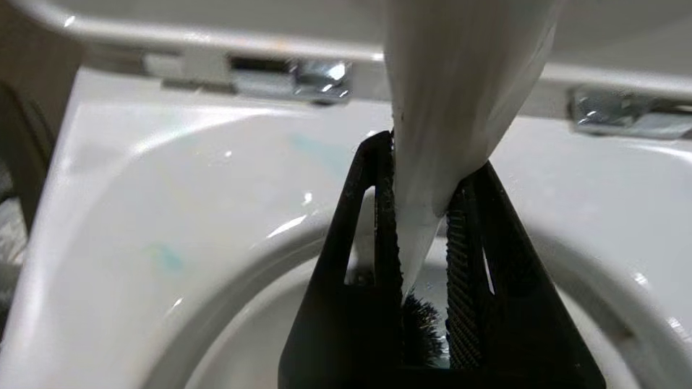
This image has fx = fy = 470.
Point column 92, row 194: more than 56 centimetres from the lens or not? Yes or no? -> No.
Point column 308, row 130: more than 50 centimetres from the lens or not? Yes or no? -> No.
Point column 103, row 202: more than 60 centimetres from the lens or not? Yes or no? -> No.
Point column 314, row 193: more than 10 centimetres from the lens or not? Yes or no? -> Yes.
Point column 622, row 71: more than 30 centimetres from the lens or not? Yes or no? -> No.
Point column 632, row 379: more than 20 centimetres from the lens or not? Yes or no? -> Yes.
